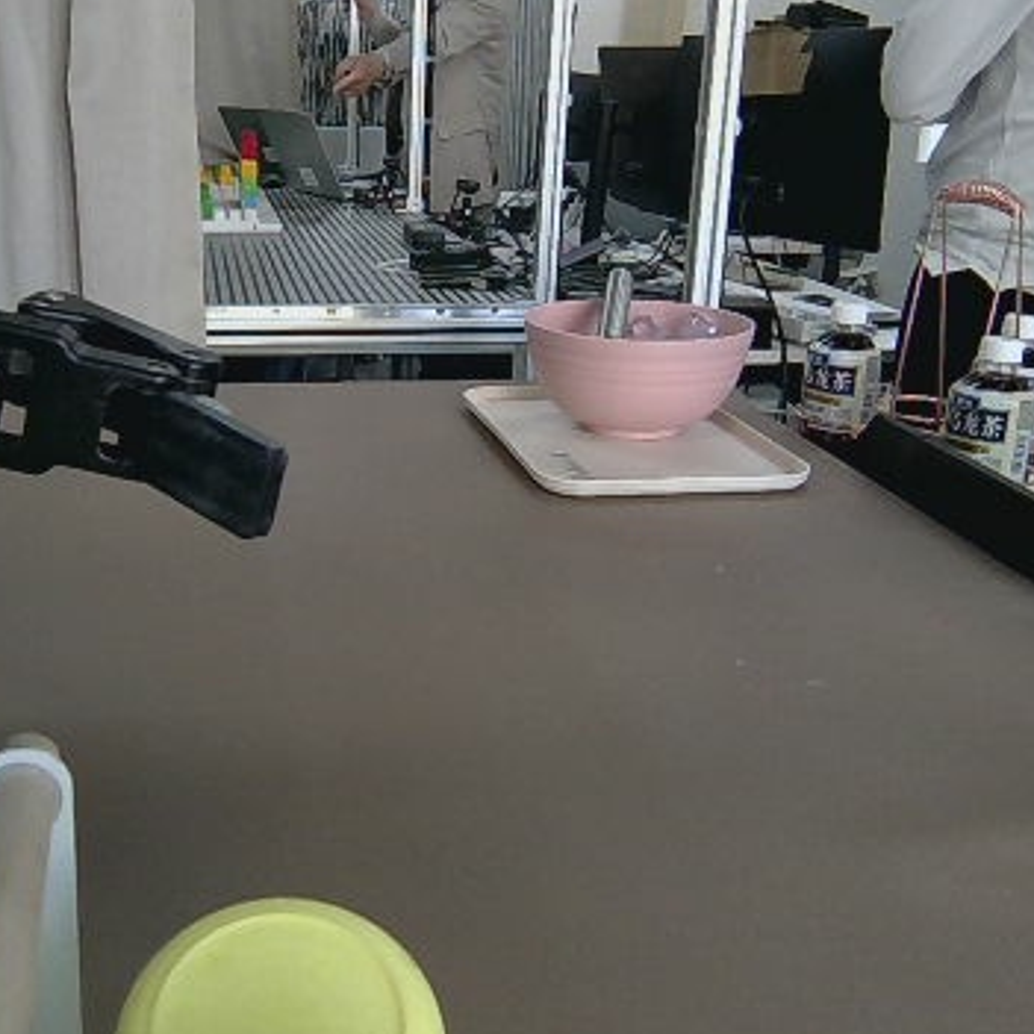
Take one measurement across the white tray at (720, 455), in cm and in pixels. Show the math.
Physical size ≈ 25.2 cm
Opposite edges: (496, 433), (809, 474)
Size in pixels = √((809 - 496)² + (474 - 433)²) = 316 px
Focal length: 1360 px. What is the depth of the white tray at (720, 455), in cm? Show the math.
Distance = focal length × physical size / size in pixels = 1360 × 25.2 / 316 = 108.5 cm
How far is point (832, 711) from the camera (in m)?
0.695
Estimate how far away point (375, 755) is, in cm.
64.6
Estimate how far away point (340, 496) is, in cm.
102.3
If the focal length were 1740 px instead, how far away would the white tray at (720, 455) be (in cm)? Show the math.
Distance = focal length × physical size / size in pixels = 1740 × 25.2 / 316 = 138.8 cm
